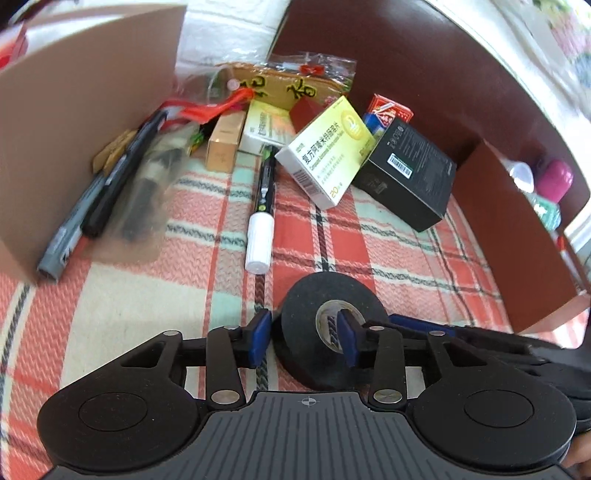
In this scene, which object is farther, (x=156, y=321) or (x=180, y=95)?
(x=180, y=95)

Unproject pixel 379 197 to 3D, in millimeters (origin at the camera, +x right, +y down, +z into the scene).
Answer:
(79, -57, 287)

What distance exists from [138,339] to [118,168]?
0.390 ft

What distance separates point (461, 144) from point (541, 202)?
0.166 metres

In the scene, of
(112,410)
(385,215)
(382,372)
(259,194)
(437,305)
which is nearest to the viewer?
(112,410)

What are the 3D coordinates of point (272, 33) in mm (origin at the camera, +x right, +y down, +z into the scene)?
(-43, -278, 270)

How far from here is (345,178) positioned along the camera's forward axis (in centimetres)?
24.7

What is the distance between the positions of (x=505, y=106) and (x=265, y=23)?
1.274ft

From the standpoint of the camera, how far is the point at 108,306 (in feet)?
0.401

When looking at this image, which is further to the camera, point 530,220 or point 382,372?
point 530,220

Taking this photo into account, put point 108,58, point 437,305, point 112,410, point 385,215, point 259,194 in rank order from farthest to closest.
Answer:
point 385,215 > point 437,305 > point 259,194 > point 108,58 > point 112,410

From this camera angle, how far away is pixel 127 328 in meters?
0.121

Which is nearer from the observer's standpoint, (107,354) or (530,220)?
(107,354)

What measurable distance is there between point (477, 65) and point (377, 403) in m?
0.445

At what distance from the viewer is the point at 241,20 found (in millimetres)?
253

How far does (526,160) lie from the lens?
1.287 feet

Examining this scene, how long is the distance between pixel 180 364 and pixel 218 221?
12.9 centimetres

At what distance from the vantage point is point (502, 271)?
0.995 feet

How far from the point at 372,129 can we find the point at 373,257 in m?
0.210

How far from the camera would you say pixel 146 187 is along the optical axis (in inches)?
6.44

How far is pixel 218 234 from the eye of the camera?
7.29 inches

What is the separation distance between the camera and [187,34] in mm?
254

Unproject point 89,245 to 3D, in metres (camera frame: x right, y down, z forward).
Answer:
(-0.138, -0.003, 0.135)
